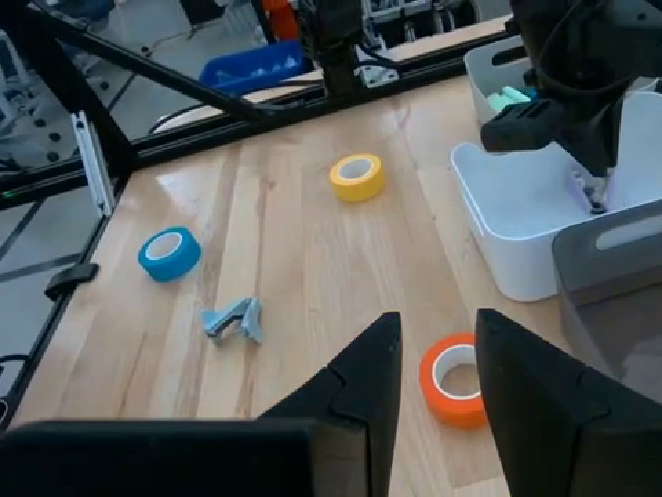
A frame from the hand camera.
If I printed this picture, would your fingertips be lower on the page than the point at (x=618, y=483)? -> no
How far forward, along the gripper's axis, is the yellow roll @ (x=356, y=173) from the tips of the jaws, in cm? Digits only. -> 42.0
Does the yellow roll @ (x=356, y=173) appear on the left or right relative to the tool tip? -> left
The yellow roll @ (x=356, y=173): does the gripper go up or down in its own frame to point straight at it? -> down
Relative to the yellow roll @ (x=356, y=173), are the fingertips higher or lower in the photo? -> lower
